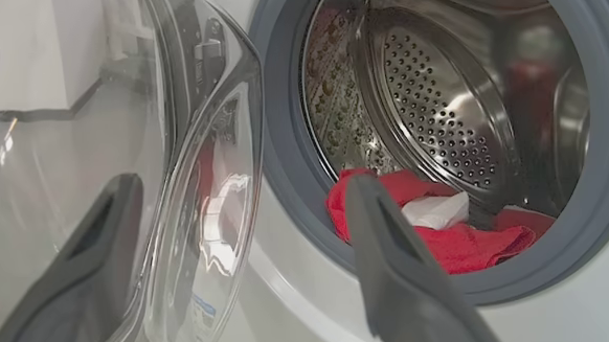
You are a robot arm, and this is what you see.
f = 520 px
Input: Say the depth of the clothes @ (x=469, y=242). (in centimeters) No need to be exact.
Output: 48 cm
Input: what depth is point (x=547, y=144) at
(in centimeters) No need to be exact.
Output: 72 cm
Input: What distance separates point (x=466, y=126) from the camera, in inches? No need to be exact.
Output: 31 in
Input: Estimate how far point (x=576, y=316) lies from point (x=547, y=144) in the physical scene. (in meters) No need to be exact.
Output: 0.38 m
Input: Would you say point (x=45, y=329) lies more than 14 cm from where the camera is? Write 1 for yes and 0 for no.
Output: 0
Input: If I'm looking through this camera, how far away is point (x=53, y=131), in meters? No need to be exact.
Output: 0.23 m
